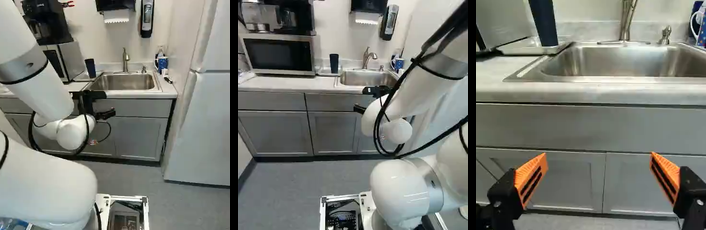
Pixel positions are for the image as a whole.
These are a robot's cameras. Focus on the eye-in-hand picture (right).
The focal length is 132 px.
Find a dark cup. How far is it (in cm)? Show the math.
Position in the image: (543, 22)
Edges: (534, 21), (554, 19)
Size in the image = sqrt((554 - 534)^2 + (21 - 19)^2) = 20 px
Actual size: about 7.6 cm
Depth = focal length * actual size / size in the image = 132 * 7.6 / 20 = 50.2 cm
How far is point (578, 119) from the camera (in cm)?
31.3
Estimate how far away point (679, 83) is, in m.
0.273
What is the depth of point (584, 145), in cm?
37.3
